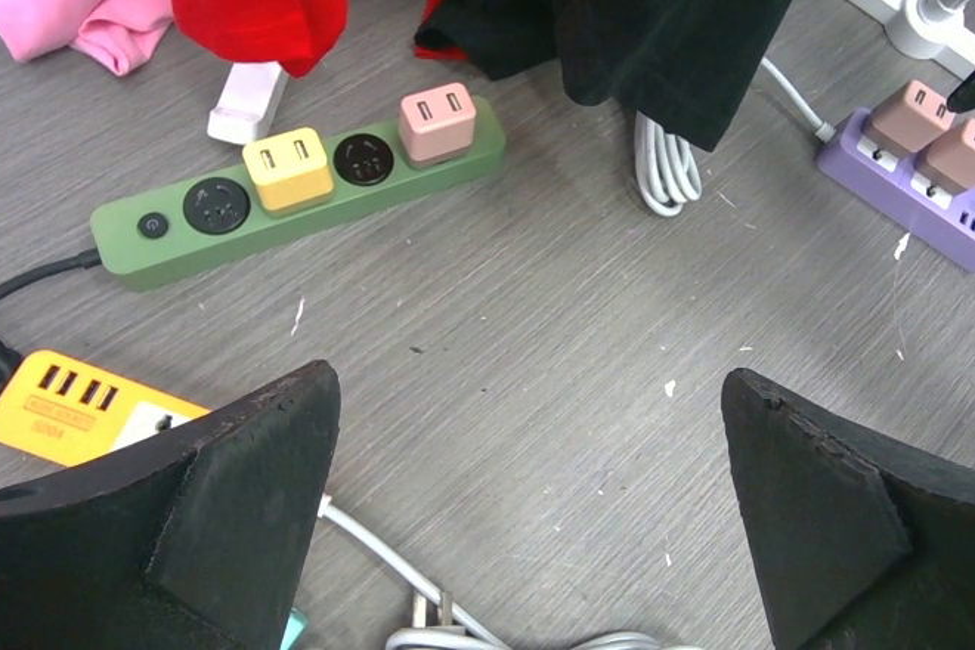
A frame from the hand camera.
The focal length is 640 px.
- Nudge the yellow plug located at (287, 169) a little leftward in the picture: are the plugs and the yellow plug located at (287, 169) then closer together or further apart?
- Further apart
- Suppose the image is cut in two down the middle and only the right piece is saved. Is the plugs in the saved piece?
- Yes
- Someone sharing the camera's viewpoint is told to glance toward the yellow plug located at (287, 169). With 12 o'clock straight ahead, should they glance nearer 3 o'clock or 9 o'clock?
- 9 o'clock
